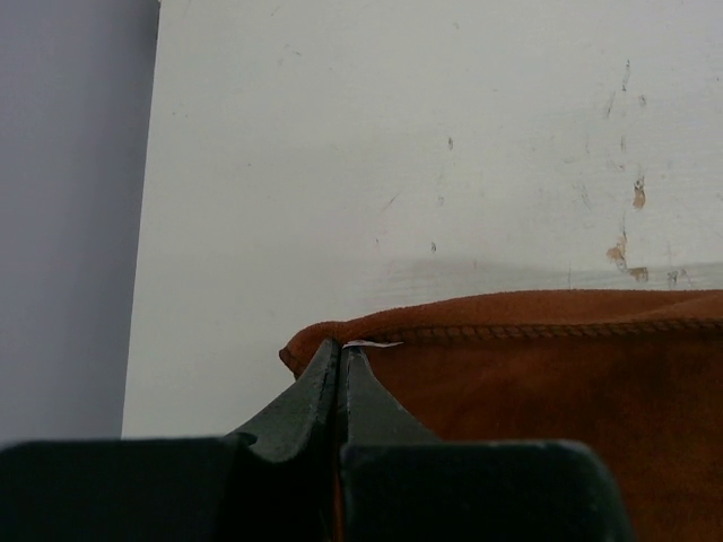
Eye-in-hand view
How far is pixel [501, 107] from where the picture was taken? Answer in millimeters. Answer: 248mm
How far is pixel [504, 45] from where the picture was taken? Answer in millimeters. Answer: 254mm
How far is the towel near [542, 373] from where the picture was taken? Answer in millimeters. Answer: 209mm
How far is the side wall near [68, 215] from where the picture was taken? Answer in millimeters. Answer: 290mm
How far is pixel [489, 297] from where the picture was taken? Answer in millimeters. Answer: 212mm
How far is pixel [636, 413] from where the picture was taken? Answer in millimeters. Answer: 201mm
